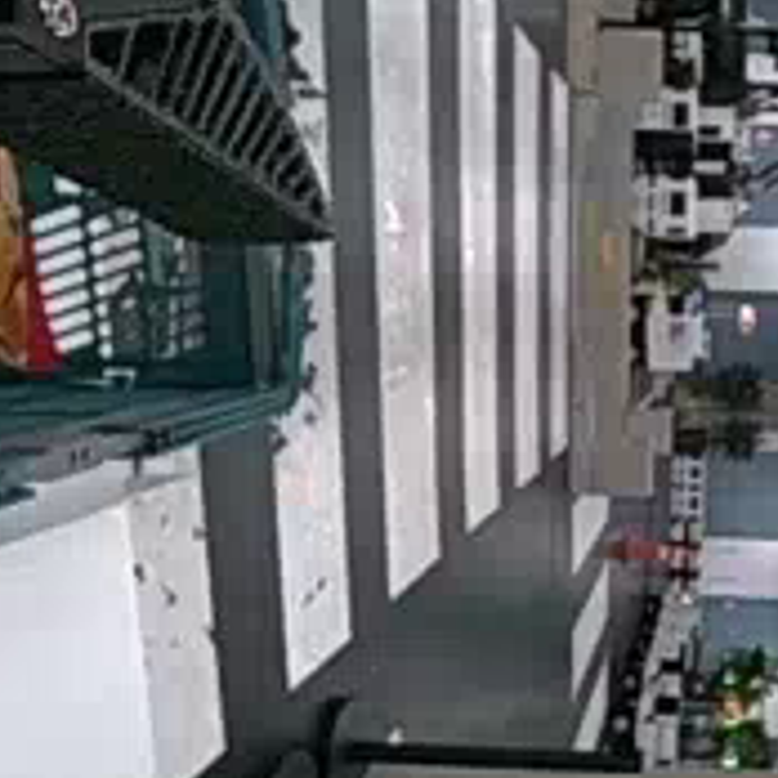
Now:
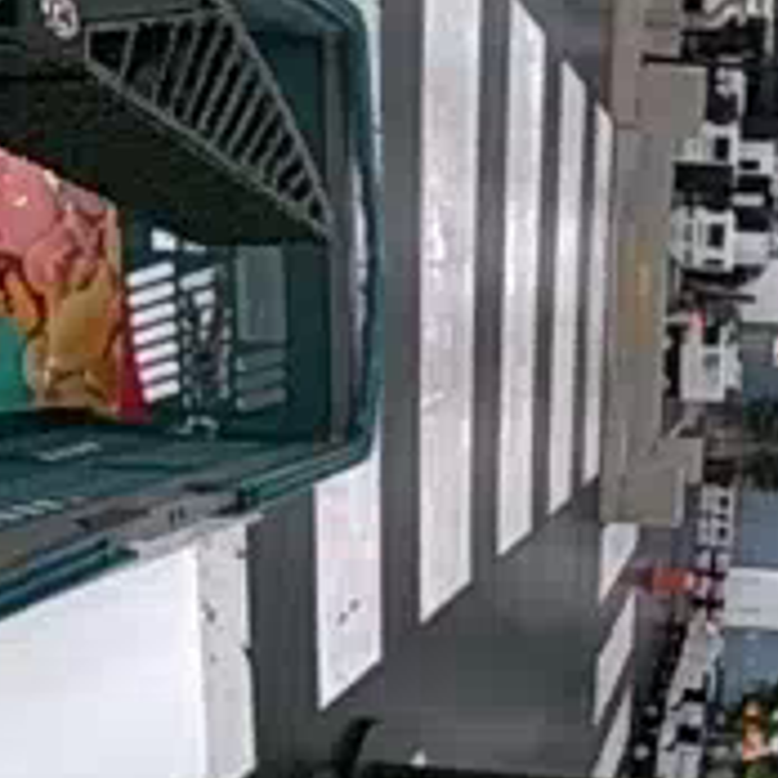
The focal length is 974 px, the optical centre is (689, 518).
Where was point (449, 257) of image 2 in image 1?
[405, 229]
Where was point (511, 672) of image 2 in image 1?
[486, 648]
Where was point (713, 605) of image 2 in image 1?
[688, 575]
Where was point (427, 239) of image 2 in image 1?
[381, 211]
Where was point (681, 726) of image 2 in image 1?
[659, 696]
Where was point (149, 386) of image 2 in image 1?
[61, 337]
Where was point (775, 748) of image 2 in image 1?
[754, 715]
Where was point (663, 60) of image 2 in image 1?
[619, 24]
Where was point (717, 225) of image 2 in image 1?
[679, 193]
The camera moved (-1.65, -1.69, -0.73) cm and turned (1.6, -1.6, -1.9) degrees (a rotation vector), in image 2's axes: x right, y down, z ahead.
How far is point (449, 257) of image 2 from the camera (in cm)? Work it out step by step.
Match in image 1: (405, 229)
Lens distortion: small
Corrected for the turn = (405, 229) rotated by (-1.6, 1.6, 1.9) degrees = (446, 252)
Shift in y = 252 − 257 = -5 px, too small to triangulate
Depth by eye ≈ 320.8 cm
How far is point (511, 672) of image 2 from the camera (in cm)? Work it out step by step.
Match in image 1: (486, 648)
Lens distortion: small
Corrected for the turn = (486, 648) rotated by (-1.6, 1.6, 1.9) degrees = (509, 669)
Shift in y = 669 − 672 = -3 px, too small to triangulate
Depth by eye ≈ 453.6 cm
